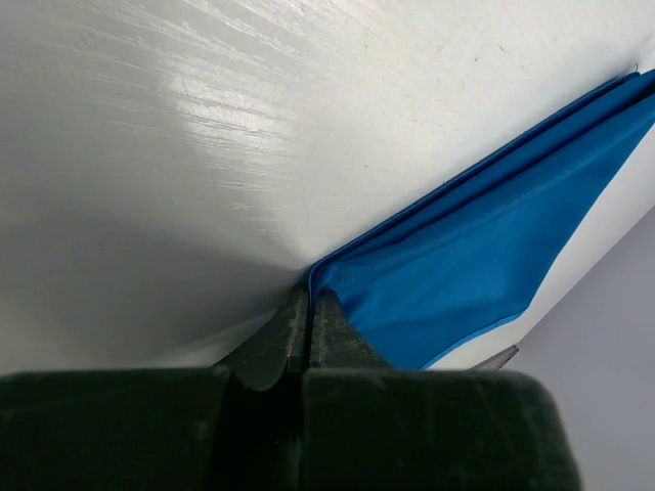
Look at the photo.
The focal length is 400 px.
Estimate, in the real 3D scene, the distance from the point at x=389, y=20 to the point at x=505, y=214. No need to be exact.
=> 0.11 m
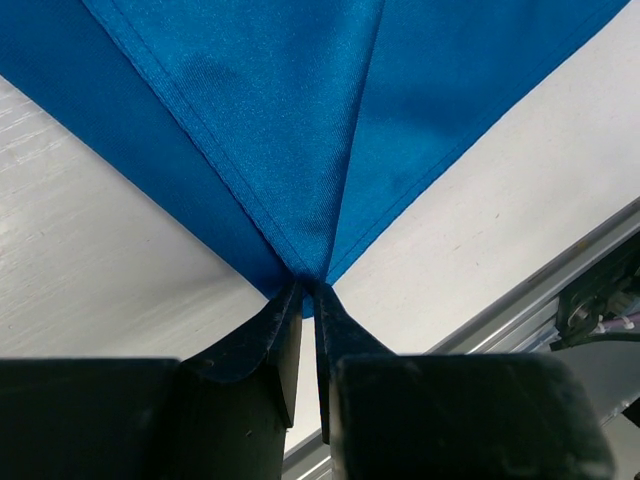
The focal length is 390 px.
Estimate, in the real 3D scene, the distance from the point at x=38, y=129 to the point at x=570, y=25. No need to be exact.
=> 0.20 m
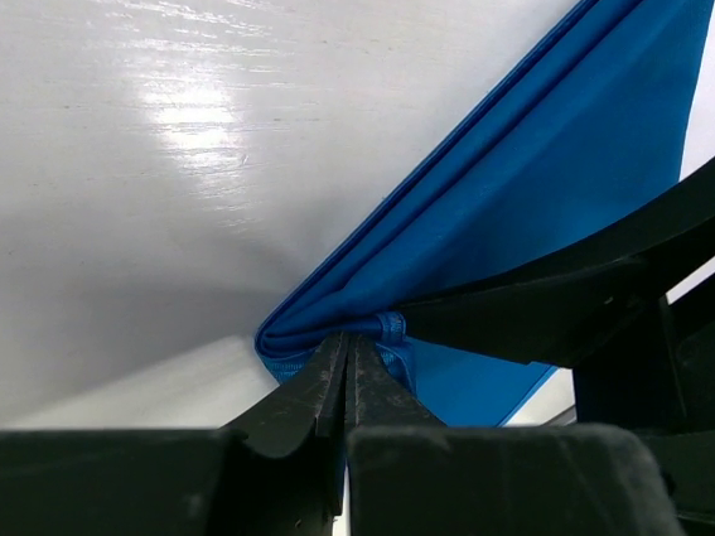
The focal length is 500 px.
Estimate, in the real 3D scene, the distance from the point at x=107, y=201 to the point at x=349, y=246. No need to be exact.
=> 0.07 m
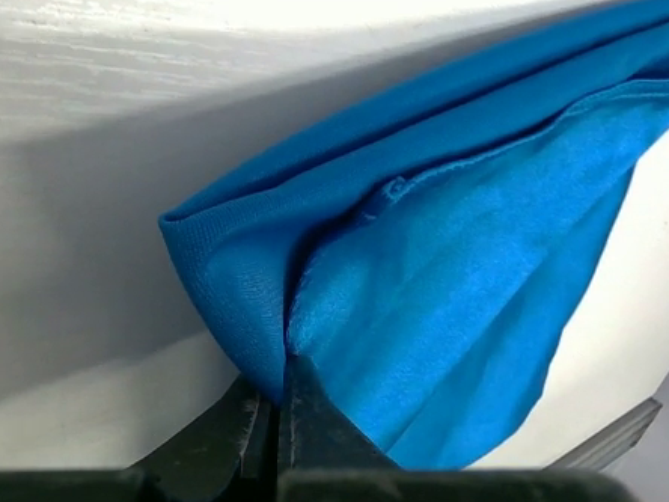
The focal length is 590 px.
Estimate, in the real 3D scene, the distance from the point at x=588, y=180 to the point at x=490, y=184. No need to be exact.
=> 0.06 m
